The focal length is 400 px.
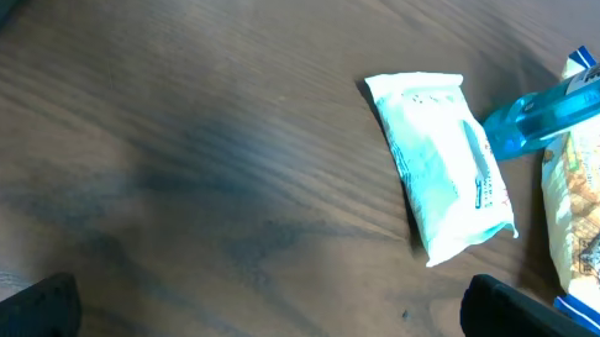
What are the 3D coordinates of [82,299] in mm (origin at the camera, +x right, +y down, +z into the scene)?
(-94, 56, 166)

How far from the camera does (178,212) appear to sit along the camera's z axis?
0.20 metres

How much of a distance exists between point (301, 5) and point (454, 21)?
151 mm

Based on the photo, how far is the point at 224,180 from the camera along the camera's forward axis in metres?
0.21

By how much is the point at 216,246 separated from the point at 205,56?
0.361ft

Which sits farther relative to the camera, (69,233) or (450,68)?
(450,68)

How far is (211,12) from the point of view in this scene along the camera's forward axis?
0.24 m

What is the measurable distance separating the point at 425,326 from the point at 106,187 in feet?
0.63

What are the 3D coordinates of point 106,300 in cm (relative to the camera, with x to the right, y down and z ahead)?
(-8.5, 5.8, 17.0)

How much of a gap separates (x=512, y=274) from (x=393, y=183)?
10.8 cm

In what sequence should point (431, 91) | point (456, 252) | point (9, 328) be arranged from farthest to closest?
point (431, 91) → point (456, 252) → point (9, 328)

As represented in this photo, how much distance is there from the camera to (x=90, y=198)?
17.9 centimetres

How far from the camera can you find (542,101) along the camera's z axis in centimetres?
27.1

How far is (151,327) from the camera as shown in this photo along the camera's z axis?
6.92 inches

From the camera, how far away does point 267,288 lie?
0.676 ft

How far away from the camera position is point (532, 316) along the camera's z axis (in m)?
0.08

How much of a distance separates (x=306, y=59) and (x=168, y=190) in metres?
0.13

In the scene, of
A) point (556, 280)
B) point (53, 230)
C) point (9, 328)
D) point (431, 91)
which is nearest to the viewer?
point (9, 328)

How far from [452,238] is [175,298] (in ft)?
0.51

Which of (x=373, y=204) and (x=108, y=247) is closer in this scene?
(x=108, y=247)

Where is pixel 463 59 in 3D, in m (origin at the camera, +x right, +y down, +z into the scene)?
(0.134, -0.090, 0.338)

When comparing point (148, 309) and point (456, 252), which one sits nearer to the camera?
point (148, 309)

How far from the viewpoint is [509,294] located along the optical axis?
8.5 centimetres
